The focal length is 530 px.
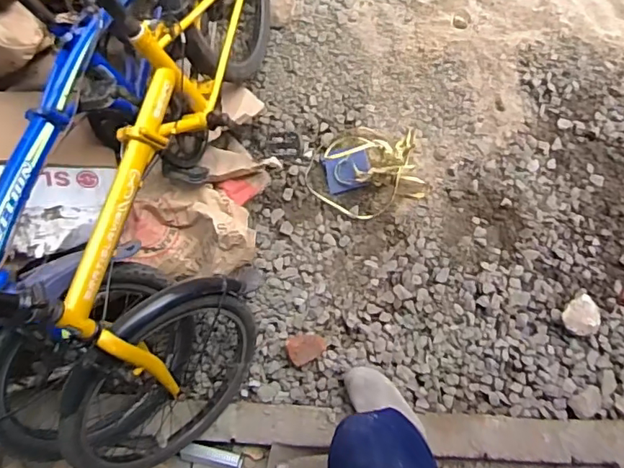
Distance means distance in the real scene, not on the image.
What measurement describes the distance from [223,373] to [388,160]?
2.321 ft

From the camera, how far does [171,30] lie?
1096 millimetres

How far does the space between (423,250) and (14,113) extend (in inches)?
43.54

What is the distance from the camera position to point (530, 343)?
1.348m

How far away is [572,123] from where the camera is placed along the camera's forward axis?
149.2 cm

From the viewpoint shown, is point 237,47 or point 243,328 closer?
point 243,328

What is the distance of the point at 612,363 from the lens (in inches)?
53.14

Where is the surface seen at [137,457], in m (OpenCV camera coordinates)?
(-0.400, 0.512, 1.207)

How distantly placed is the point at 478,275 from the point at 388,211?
0.293 m

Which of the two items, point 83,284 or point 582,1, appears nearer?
point 83,284

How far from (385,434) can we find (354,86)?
995mm

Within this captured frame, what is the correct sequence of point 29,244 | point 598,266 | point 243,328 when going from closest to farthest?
1. point 29,244
2. point 243,328
3. point 598,266

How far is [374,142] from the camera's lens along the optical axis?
136.0 cm

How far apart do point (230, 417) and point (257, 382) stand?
0.112 m

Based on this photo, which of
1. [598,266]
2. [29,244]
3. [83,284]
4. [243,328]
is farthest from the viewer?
[598,266]

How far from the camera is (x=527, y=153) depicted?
1475mm

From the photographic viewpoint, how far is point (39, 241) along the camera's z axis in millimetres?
1130

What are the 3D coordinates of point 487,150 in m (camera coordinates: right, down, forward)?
(0.489, -0.234, 1.470)

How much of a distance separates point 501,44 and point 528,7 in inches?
5.00

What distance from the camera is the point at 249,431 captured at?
1356mm

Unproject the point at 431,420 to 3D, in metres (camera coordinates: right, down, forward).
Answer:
(0.303, 0.473, 1.340)

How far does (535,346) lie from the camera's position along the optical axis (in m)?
1.347

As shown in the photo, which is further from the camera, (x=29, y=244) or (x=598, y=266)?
(x=598, y=266)
